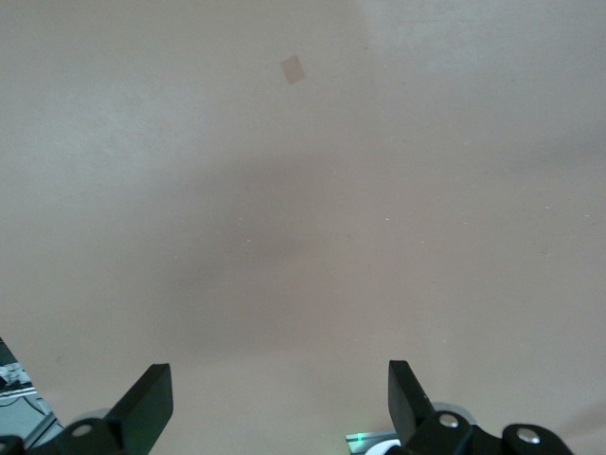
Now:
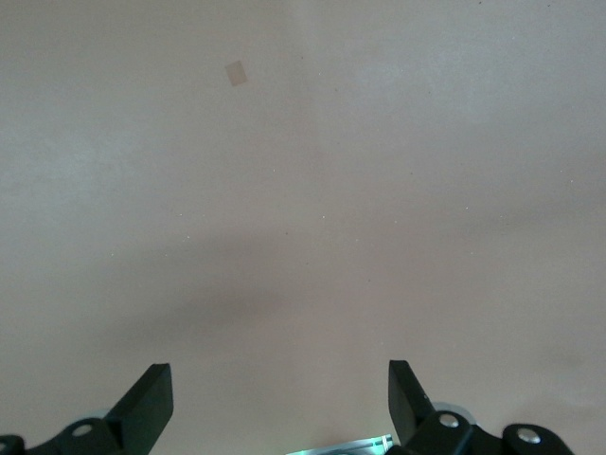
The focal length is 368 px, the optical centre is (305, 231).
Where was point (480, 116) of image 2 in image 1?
[573, 105]
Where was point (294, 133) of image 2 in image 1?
[357, 132]
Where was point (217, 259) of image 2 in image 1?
[277, 261]
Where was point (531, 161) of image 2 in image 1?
out of view
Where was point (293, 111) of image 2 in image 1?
[355, 108]
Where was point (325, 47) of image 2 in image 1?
[392, 35]
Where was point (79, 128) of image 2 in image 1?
[134, 135]
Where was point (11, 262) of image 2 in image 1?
[84, 263]
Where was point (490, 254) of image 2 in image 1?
[570, 256]
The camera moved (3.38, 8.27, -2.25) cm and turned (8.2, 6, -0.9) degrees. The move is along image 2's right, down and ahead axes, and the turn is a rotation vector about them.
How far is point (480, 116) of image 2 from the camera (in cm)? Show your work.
Same point in image 1: (573, 105)
Lens distortion: small
Corrected for the turn = (573, 105) rotated by (-8.2, -6, 0.9) degrees = (511, 171)
Parallax in y = 171 - 116 = 55 px
Pixels from centre = 171 - 231 = -60 px
Depth = (focal length · move down - pixels from centre · move ahead) / parallax = (368 · 8.27 - (-60) · (-2.25)) / 55 = (3043.36 - 135) / 55 = 2908.36 / 55 = 52.9 cm
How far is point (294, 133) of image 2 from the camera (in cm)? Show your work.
Same point in image 1: (357, 132)
Lens distortion: small
Corrected for the turn = (357, 132) rotated by (-8.2, -6, 0.9) degrees = (318, 188)
Parallax in y = 188 - 133 = 55 px
Pixels from centre = 188 - 231 = -43 px
Depth = (focal length · move down - pixels from centre · move ahead) / parallax = (368 · 8.27 - (-43) · (-2.25)) / 55 = (3043.36 - 96.75) / 55 = 2946.61 / 55 = 53.6 cm
